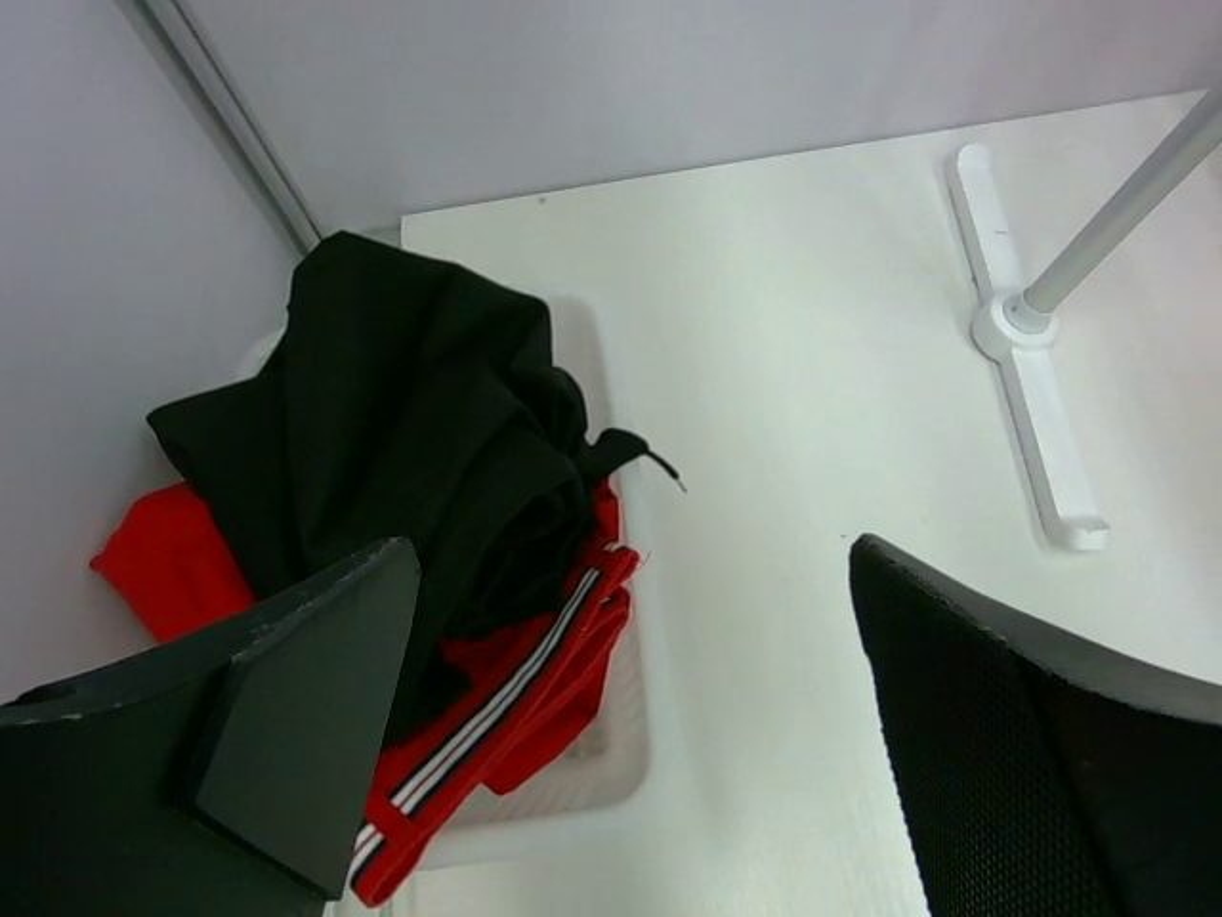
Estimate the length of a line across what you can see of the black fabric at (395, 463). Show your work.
True size: about 22.3 cm
Edge pixels: (254, 587), (550, 329)
Apparent size = sqrt((550 - 254)^2 + (587 - 329)^2) = 393 px
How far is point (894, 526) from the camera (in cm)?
53.1
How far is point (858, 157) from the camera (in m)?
0.69
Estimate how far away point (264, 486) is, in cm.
38.6
